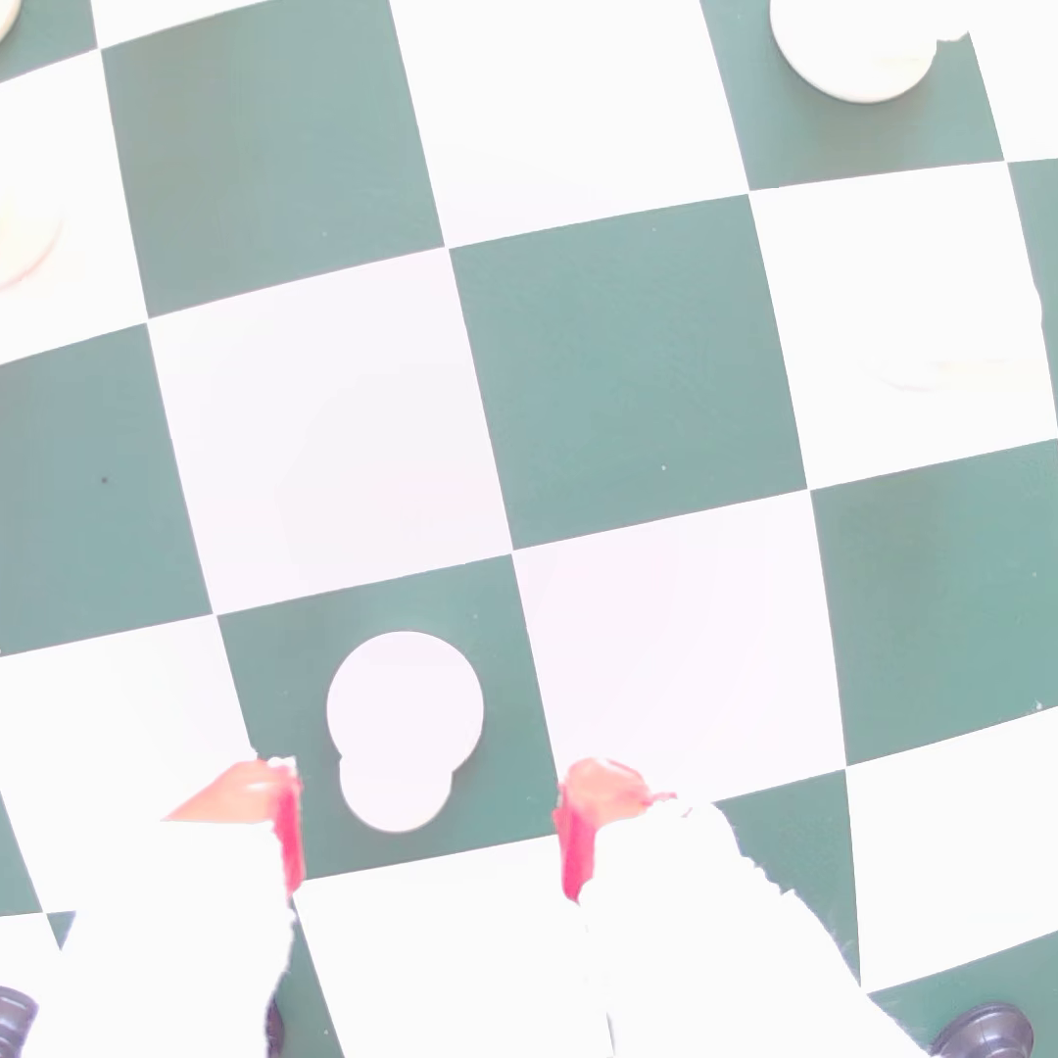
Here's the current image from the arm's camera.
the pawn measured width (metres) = 0.019
